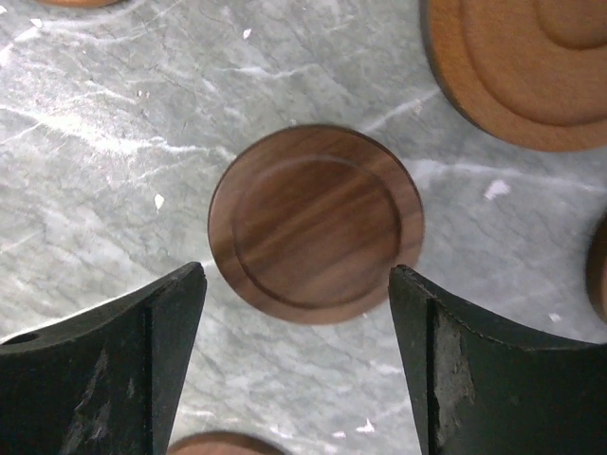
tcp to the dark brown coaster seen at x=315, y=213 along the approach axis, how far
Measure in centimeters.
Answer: I'd say 1.8 cm.
